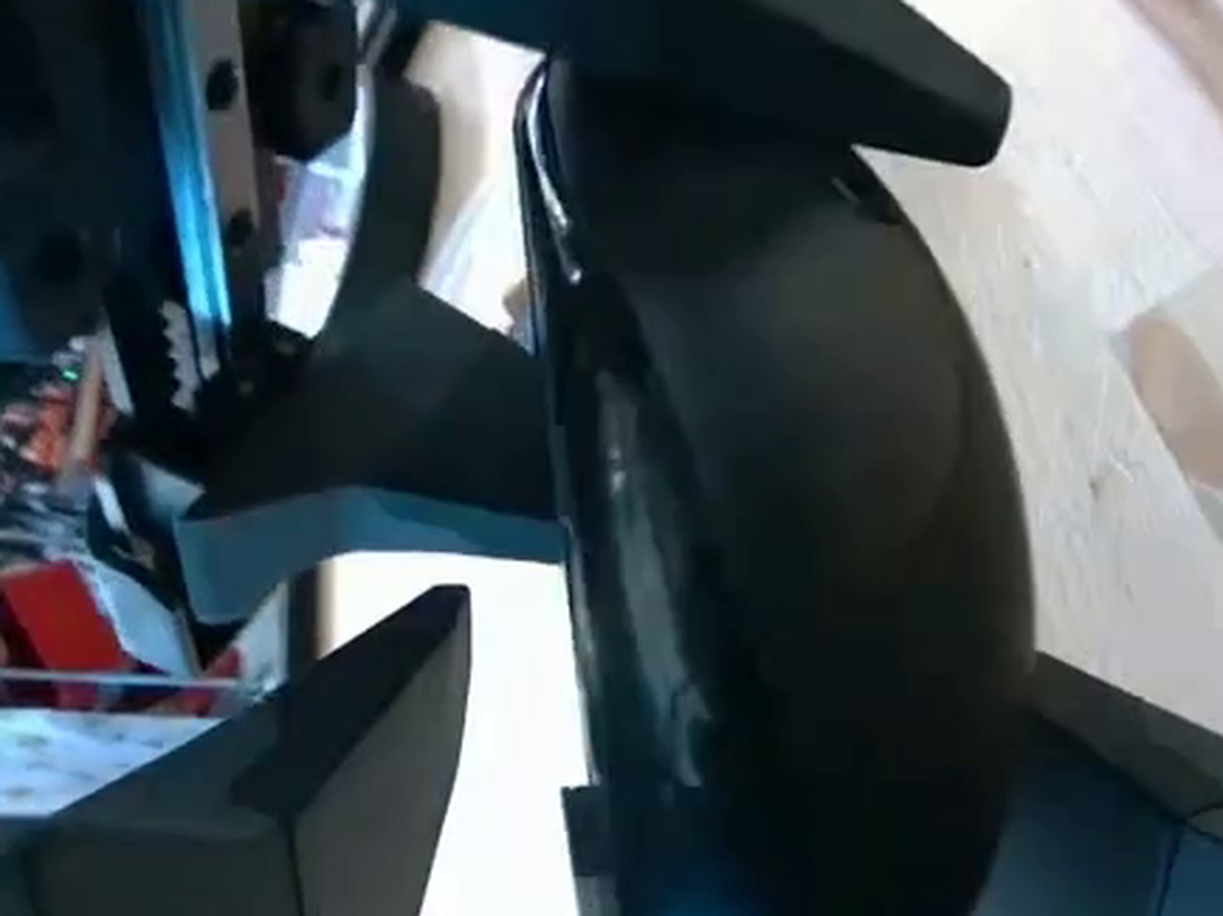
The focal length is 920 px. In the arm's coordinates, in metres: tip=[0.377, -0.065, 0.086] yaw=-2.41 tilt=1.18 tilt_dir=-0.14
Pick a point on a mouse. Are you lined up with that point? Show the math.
Mouse: pixel (787, 517)
Spot straight below the gripper: (1113, 698)
Error right in the picture: about 0.046 m (as if seen from straight overhead; perspective puts the point's pixel left of the landing spot)
Error up in the picture: about -0.008 m (as if seen from straight overhead; perspective puts the point's pixel above the landing spot)
Picture right, in the arm's axes = (cos(yaw), sin(yaw)) = (cos(-2.41), sin(-2.41)) = (-0.744, -0.668)
Picture up, in the arm's axes = (-sin(yaw), cos(yaw)) = (0.668, -0.744)
Move = error right * picture right + error up * picture up = 0.046 * (-0.744, -0.668) + (-0.008) * (0.668, -0.744) = (-0.040, -0.025) m
New position = tip + move = (0.377, -0.065) + (-0.040, -0.025) = (0.337, -0.090) m
Distance to move = sqrt((-0.040)^2 + (-0.025)^2) = 0.047 m
Lined up (within 0.02 m)? 0.047 >= 0.02, so no
